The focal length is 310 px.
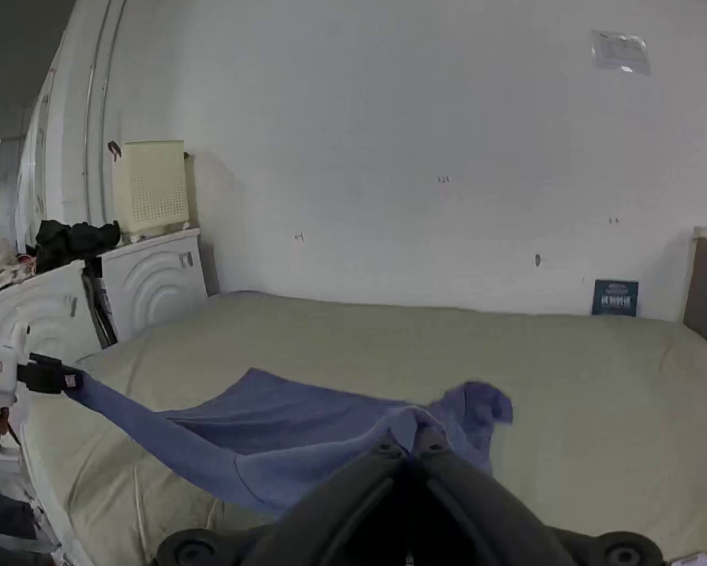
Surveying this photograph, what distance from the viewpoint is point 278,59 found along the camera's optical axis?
1175 mm

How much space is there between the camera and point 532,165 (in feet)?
2.85

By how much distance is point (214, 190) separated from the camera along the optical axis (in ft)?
5.07

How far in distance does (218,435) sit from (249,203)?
117.1cm

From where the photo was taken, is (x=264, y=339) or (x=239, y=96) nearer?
(x=264, y=339)

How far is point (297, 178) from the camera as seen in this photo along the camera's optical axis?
1289 mm

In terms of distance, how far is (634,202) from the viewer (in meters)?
0.72

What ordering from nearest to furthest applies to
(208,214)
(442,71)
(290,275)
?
(442,71)
(290,275)
(208,214)

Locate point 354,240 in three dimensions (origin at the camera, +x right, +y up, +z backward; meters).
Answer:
(0.000, 0.170, -1.239)

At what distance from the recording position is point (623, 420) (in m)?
0.38

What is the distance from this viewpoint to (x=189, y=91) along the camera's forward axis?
146.9 cm

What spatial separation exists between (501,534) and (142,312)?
5.077 ft

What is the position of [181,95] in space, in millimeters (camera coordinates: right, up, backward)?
(-1089, 1103, -1509)

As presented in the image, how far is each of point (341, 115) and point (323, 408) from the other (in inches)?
41.26

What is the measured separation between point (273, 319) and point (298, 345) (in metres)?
0.27

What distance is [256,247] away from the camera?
4.908ft

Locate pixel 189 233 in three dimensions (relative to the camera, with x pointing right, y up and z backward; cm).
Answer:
(-84.6, 25.3, -146.7)

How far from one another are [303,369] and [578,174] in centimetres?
103.5

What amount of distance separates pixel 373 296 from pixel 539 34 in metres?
1.19

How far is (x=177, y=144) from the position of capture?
1.44m

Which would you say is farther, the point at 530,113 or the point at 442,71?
the point at 442,71

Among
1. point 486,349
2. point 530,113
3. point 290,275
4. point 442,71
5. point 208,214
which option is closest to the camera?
point 486,349

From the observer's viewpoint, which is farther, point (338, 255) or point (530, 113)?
point (338, 255)
